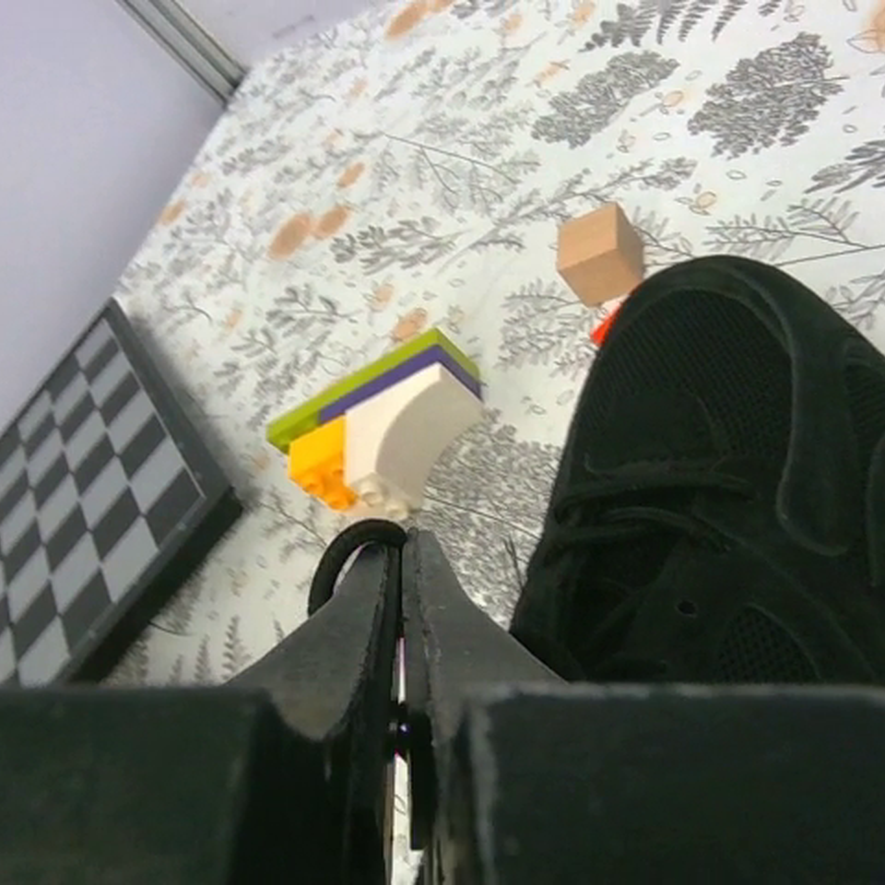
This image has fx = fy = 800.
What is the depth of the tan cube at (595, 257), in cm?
31.8
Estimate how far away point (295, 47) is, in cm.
71.2
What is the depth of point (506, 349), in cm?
34.0
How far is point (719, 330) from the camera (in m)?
0.197
